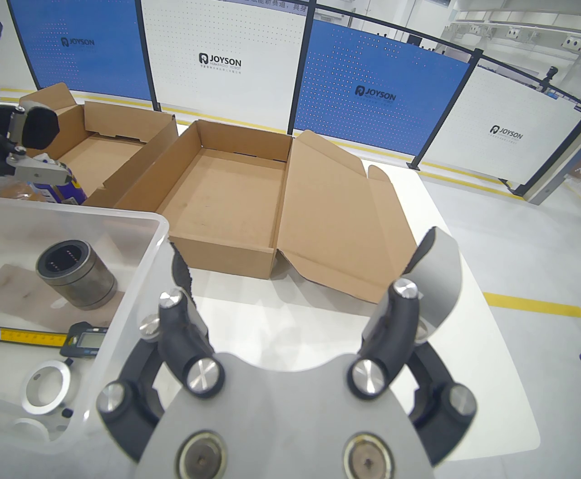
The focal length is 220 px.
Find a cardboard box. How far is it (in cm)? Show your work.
Pixel: (238, 195)
Endpoints: (140, 177), (410, 229)
Size in the image = √((410 − 140)² + (229 − 177)²) = 275 px
True size ≈ 48.3 cm
Distance = focal length × true size ÷ size in the image = 220 × 48.3 ÷ 275 = 38.6 cm
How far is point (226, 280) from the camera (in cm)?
29.9
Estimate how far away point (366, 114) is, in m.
2.153
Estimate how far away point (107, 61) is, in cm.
200.1
